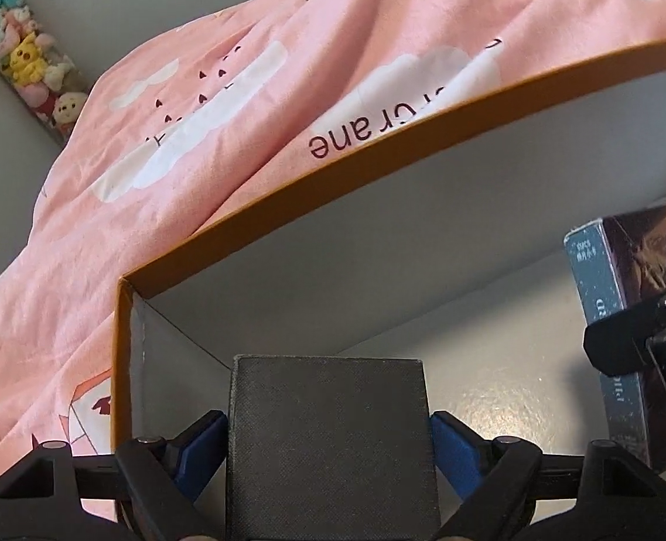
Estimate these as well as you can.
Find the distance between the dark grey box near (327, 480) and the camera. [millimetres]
120 millimetres
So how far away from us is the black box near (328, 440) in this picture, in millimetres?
128 millimetres
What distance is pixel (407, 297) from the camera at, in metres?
0.216 metres
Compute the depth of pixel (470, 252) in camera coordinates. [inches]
8.0 inches
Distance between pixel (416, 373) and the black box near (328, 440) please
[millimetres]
37 millimetres
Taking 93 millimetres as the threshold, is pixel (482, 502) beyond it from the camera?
no
